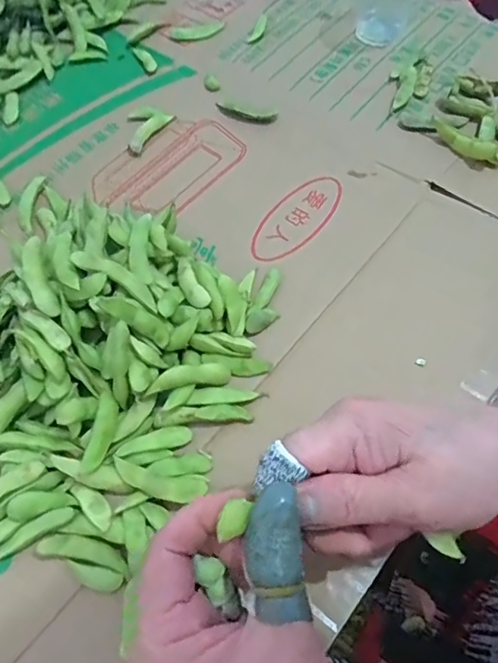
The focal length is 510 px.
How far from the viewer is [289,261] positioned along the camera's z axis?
372mm

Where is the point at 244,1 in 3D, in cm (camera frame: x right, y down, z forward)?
(-0.5, -34.0, 52.9)

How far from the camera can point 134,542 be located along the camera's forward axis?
0.893ft

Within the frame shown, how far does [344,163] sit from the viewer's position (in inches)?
16.15

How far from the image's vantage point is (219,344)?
0.33 m

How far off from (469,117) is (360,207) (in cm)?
12.1

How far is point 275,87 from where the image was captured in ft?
1.51

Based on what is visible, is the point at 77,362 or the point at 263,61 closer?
the point at 77,362

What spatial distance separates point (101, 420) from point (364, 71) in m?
0.38

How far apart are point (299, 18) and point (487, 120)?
0.22 metres

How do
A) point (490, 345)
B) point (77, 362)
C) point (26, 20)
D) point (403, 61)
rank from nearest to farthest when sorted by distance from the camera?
point (77, 362) < point (490, 345) < point (403, 61) < point (26, 20)

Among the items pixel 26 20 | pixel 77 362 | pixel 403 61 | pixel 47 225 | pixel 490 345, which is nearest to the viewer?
pixel 77 362

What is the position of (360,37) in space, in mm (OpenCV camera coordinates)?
(104, -274, 478)

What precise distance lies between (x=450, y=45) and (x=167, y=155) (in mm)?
277

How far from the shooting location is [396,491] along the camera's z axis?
0.682ft

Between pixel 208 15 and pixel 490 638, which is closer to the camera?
pixel 490 638

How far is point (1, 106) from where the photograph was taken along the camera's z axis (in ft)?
1.52

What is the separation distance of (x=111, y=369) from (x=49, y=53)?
36.8cm

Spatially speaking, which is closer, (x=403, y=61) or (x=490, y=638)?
(x=490, y=638)

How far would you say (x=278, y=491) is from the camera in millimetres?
211

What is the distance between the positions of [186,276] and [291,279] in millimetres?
77

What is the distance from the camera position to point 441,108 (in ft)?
1.40

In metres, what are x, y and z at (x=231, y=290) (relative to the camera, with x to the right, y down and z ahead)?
(-0.012, -0.027, 0.335)
